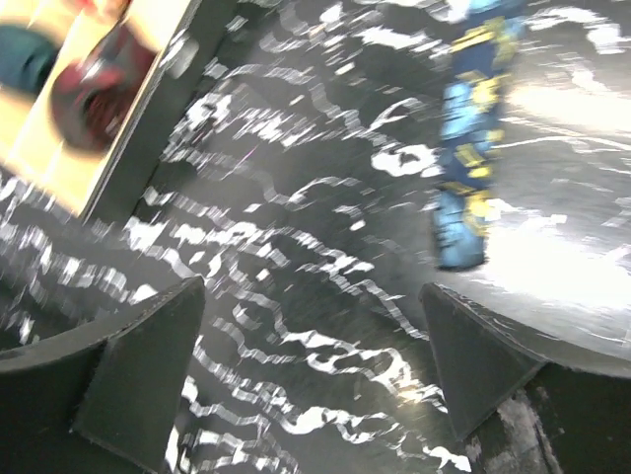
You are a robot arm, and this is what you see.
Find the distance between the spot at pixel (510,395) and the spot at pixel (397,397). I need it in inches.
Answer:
~8.6 inches
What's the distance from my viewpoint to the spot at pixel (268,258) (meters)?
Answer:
~0.329 meters
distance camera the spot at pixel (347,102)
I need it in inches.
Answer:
~12.8 inches
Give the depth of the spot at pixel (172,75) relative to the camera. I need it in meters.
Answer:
~0.344 meters
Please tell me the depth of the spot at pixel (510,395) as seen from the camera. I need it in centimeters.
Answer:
~8.3 centimeters
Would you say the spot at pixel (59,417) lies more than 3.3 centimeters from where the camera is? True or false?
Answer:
True
